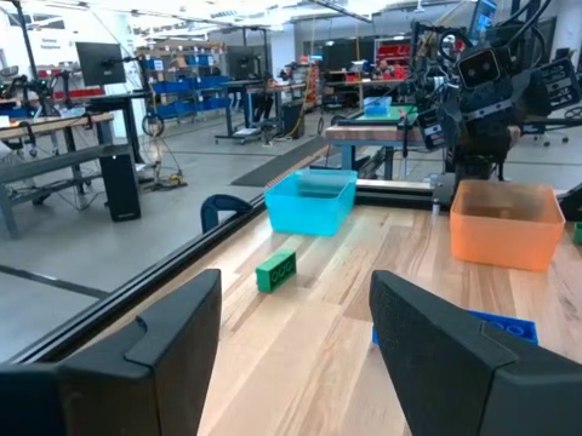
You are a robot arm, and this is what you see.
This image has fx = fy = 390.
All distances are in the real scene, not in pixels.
Straight-line distance, the spot at (58, 195) to the spot at (117, 315): 13.3 ft.
In this photo, of the spot at (158, 201) and the spot at (560, 68), the more distant one is the spot at (158, 201).
The scene depth at the spot at (58, 49) is 13.1 ft.
The distance from the camera to the spot at (117, 315) comes out to 1.4 ft.
The spot at (58, 195) appears at a camera distance of 12.6 ft.
Of the spot at (372, 336) and the spot at (98, 23), the camera is farther from the spot at (98, 23).
